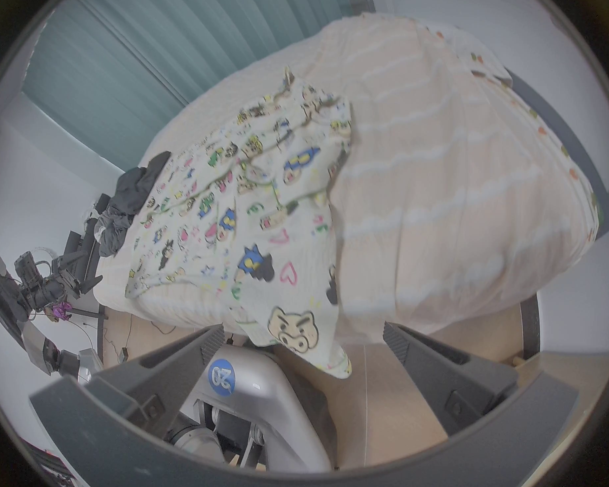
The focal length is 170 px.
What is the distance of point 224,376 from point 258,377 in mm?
100

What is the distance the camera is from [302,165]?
0.638 ft

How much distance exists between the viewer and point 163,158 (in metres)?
0.512

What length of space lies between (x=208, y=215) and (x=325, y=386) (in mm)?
603

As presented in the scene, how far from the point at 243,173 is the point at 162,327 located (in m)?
1.162

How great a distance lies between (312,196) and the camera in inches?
7.44

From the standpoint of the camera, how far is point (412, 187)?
0.165 m

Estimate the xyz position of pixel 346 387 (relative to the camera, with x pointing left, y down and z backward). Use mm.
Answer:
(-137, 460, -445)

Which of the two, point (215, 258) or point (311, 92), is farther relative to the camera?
point (311, 92)

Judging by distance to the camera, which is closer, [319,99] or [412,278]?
[412,278]

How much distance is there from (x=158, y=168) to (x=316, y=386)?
0.980 metres

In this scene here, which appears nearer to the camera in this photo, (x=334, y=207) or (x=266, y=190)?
(x=334, y=207)

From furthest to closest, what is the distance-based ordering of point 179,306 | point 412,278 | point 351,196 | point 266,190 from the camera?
point 179,306
point 266,190
point 351,196
point 412,278

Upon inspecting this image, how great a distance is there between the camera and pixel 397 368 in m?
0.422

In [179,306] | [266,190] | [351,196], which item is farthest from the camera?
[179,306]

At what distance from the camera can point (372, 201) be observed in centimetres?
17.7

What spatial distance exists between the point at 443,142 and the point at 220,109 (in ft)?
2.307

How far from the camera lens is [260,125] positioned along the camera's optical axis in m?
0.294

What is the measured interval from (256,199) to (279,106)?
0.799 ft

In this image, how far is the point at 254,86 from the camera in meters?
0.473

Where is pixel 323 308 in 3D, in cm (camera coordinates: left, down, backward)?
(-1.8, 6.2, -15.6)

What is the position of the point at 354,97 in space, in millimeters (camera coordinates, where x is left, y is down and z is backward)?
(-90, -257, -240)

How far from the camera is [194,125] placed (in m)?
0.564
